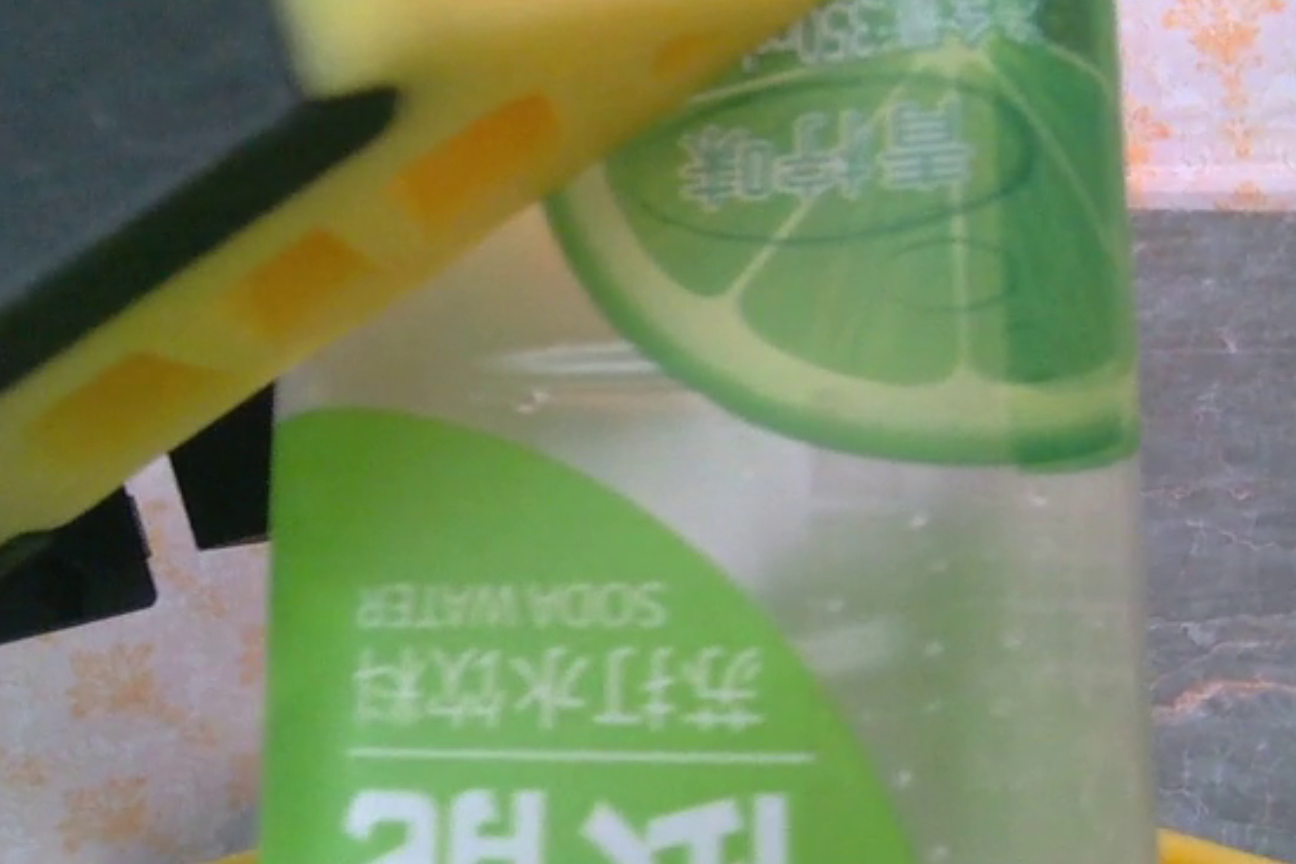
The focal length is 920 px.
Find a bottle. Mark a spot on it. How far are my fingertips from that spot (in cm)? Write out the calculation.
Where the fingertips would meet: pixel (739, 853), depth ≈ 9.3 cm
Bottle: pixel (708, 740), depth ≈ 5.0 cm
Forward = object depth − fingertip depth = 5.0 − 9.3 = -4.3 cm
Right of the fingertips ≈ -0.2 cm
Down from the fingertips ≈ -2.3 cm
Straight-line distance = √(forward² + right² + down²) = √((-4.3)² + (-0.2)² + (-2.3)²) = 4.9 cm
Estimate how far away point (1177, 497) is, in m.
0.389
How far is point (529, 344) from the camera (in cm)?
5.4
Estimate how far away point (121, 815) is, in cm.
59.2
